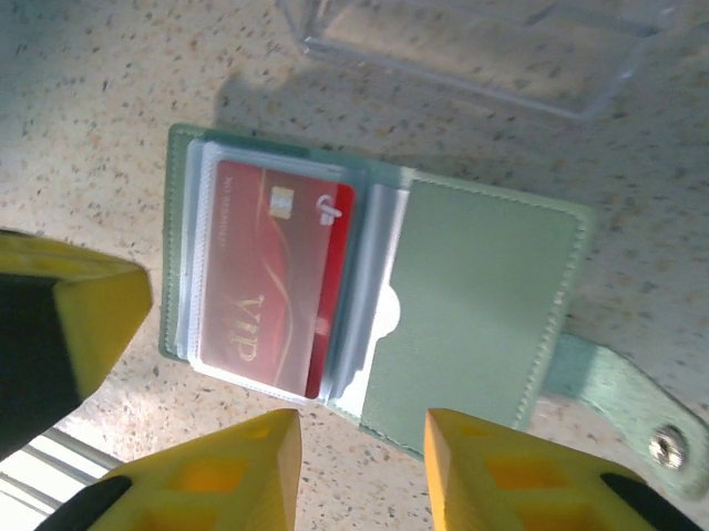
Length of the straight line joining the surface at (157, 53) and the surface at (230, 170)?
a: 10.2 inches
b: 2.4 inches
c: 5.0 inches
d: 21.0 inches
-> b: 2.4 inches
Please compare the surface at (83, 433) and the surface at (380, 168) and say which is nearer to the camera.
a: the surface at (380, 168)
b: the surface at (83, 433)
-> a: the surface at (380, 168)
depth check: the surface at (632, 326) vs the surface at (321, 448), which is farther
a: the surface at (321, 448)
b: the surface at (632, 326)
-> a: the surface at (321, 448)
Give me the range from the camera to the surface at (230, 170).
a: 15.4 inches
b: 9.9 inches
c: 6.4 inches
d: 4.1 inches
-> c: 6.4 inches
how far away is the surface at (321, 448) from the surface at (227, 344)
a: 1.5 inches
b: 2.5 inches
c: 4.2 inches
-> b: 2.5 inches
How far into the scene is the surface at (157, 53), counting from the camera?
a: 4.3 inches
b: 6.8 inches
-> b: 6.8 inches
Where along the depth axis is the surface at (227, 344), counting from the camera?
a: 7.0 inches
b: 3.7 inches
-> a: 7.0 inches
